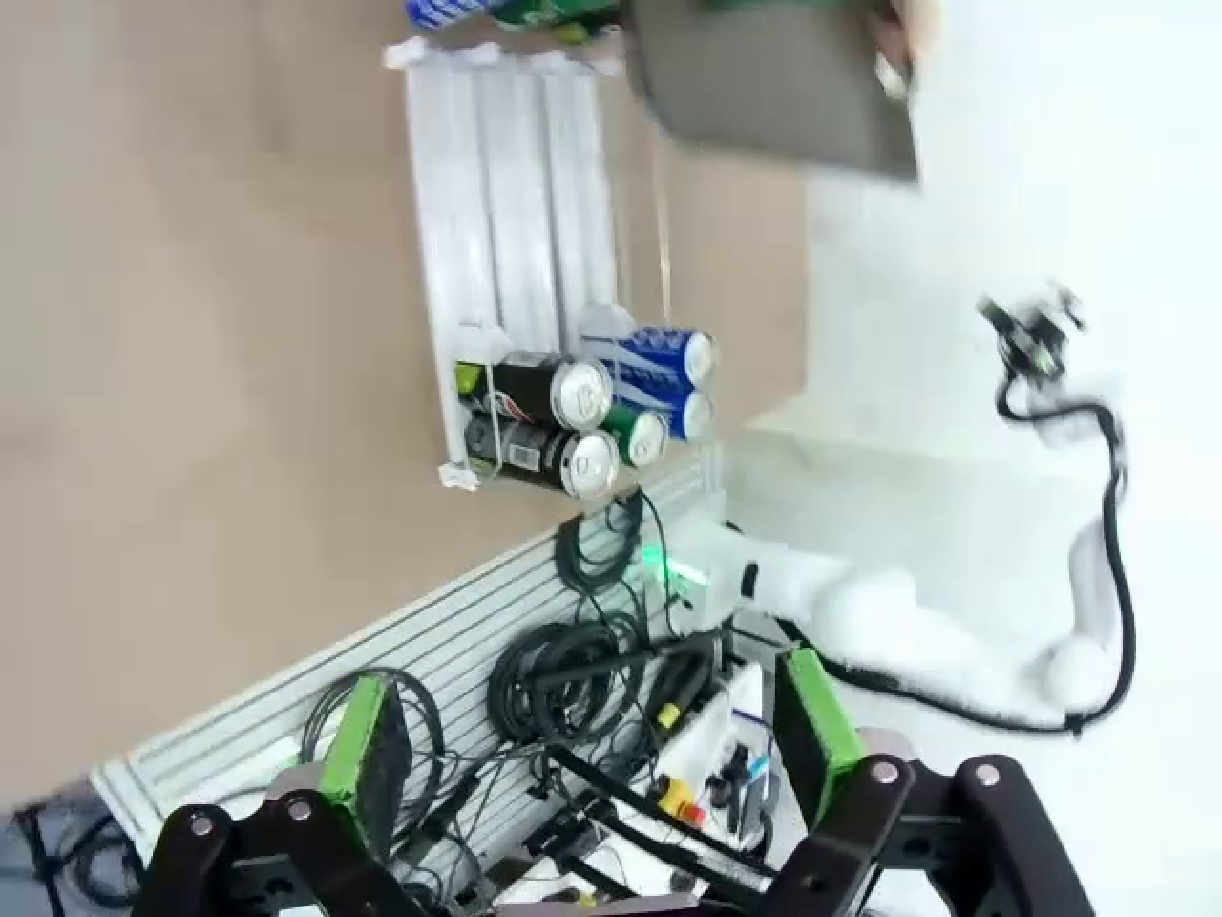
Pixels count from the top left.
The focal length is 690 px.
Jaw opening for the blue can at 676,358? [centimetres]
5 centimetres.
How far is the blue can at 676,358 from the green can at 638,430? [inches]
3 inches.
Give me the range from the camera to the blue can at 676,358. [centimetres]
60 centimetres.
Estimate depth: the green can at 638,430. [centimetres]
57 centimetres.
